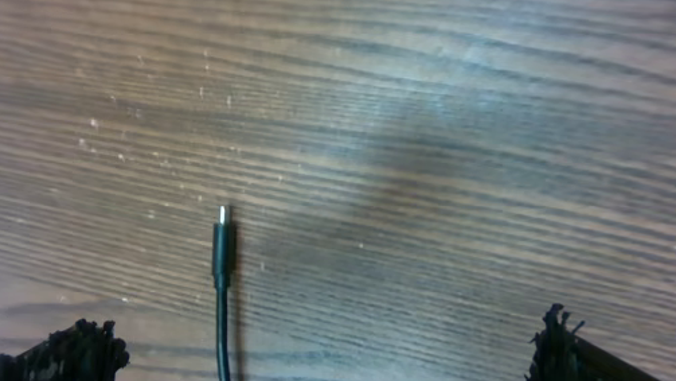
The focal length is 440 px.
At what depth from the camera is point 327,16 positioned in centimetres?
16.9

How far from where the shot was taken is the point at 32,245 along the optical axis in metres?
0.20

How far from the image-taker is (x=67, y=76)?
0.19 metres

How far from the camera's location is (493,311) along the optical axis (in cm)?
17.0

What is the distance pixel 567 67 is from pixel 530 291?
83 millimetres

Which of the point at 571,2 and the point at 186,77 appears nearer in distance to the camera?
the point at 571,2

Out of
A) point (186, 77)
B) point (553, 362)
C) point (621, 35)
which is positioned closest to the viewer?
point (553, 362)

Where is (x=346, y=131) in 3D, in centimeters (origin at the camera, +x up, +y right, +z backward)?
(2.3, 0.3, -17.2)

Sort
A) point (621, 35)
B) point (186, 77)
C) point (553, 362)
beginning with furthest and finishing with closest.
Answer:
point (186, 77) → point (621, 35) → point (553, 362)

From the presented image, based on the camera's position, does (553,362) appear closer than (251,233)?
Yes

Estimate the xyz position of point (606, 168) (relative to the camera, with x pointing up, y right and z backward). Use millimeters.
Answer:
(8, 97, -159)

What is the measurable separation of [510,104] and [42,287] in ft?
0.73

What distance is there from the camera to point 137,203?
19.0 cm

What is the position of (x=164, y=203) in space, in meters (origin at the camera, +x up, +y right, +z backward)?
(-0.006, -0.076, -0.188)

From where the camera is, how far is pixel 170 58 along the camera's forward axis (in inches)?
7.13

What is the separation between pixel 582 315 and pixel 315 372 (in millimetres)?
107

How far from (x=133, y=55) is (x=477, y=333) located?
18.2 centimetres

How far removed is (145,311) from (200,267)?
3.5cm

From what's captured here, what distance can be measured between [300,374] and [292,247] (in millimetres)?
55

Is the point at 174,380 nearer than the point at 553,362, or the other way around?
the point at 553,362

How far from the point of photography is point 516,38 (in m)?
0.16

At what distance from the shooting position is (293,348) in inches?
7.26

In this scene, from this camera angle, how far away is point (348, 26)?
0.17 m
